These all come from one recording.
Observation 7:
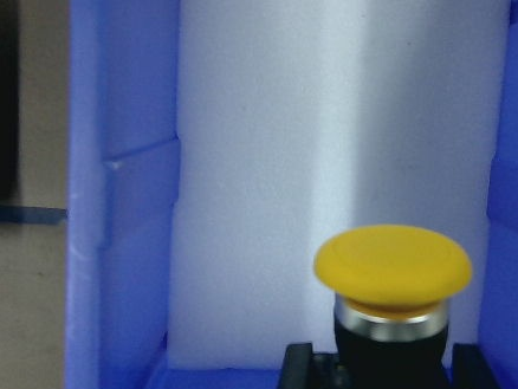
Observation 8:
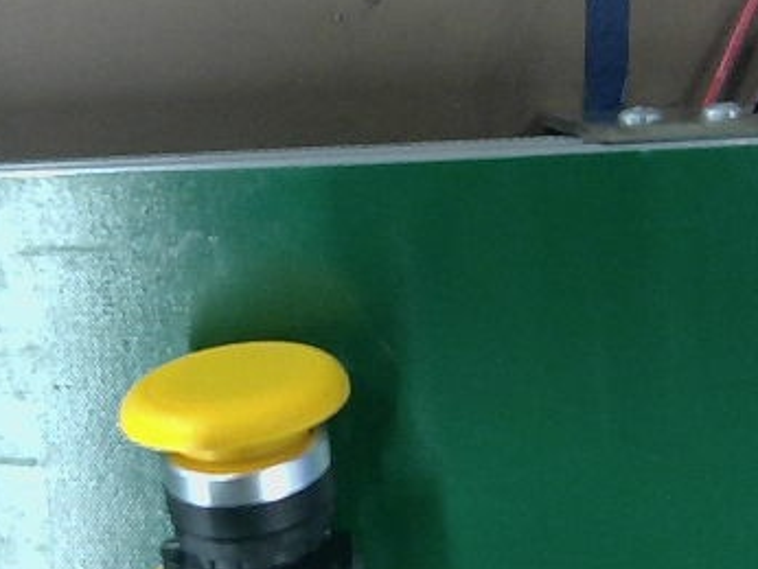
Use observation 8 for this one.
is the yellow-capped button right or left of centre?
left
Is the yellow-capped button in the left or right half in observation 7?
right
